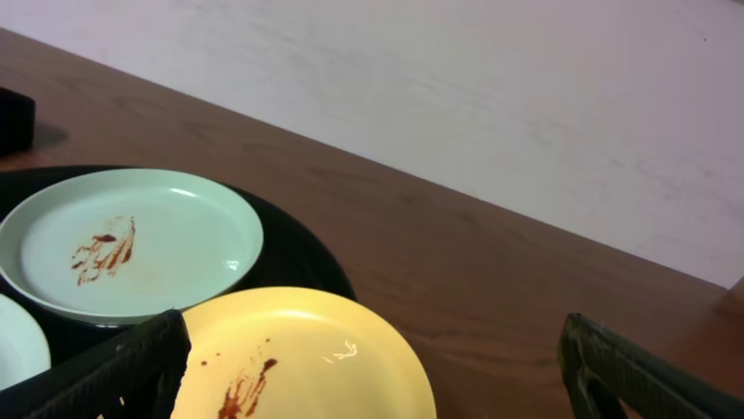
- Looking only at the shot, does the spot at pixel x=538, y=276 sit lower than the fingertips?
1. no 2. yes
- 1
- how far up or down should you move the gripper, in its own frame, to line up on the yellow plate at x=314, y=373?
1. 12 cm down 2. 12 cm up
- 1
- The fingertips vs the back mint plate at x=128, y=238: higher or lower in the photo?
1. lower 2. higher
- 1
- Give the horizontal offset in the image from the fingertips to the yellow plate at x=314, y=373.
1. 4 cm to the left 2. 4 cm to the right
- 1
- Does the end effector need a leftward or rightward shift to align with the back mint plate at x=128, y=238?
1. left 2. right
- 1
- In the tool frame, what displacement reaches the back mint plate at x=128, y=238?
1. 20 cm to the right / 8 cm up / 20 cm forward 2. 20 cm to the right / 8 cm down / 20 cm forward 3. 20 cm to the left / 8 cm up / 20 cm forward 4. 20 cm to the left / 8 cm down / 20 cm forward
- 4
